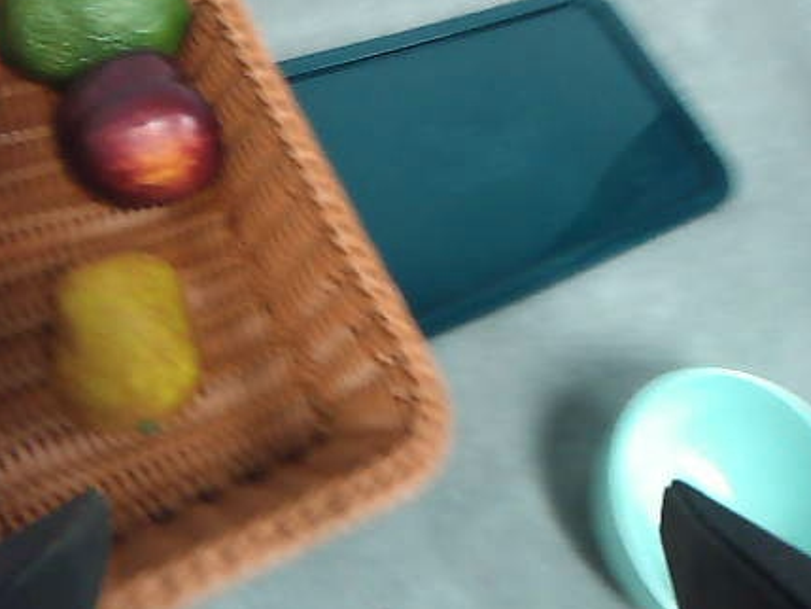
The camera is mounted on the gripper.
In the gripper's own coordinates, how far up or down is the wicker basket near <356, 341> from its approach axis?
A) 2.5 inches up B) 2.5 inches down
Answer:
B)
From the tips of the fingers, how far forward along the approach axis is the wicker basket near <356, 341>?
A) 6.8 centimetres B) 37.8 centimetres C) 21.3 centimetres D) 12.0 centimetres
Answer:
C)
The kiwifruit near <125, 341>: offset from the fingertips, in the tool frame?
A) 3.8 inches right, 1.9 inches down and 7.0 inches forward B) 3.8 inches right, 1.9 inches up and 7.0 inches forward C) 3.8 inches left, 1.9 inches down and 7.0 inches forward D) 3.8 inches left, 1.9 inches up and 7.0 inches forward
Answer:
C)
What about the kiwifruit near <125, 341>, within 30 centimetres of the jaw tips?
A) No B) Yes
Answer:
B)
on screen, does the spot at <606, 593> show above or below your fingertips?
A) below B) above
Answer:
A)
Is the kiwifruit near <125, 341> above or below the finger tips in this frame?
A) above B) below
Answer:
A)
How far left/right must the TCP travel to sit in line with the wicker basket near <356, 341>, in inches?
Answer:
0.6 inches left
